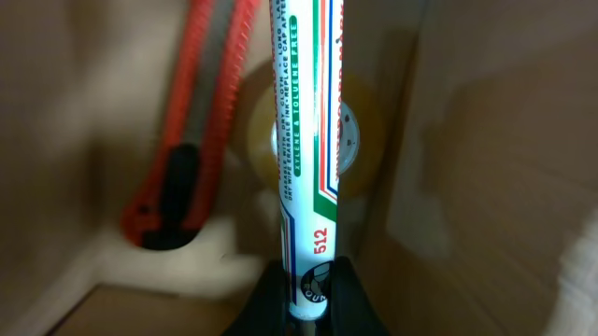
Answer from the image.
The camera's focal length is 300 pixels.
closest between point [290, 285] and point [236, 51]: point [290, 285]
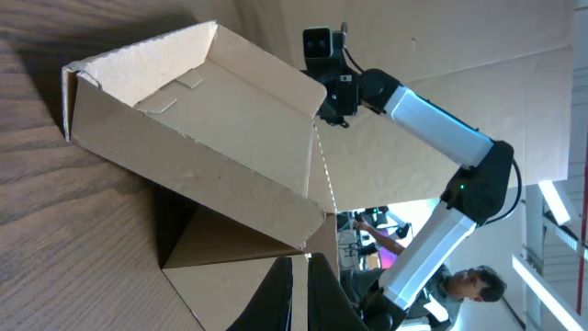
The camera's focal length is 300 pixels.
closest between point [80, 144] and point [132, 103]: point [80, 144]
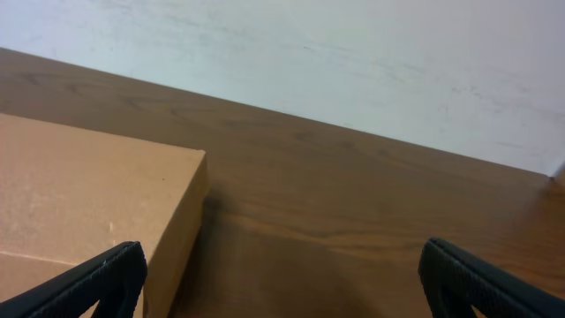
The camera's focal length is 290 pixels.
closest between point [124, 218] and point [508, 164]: point [124, 218]
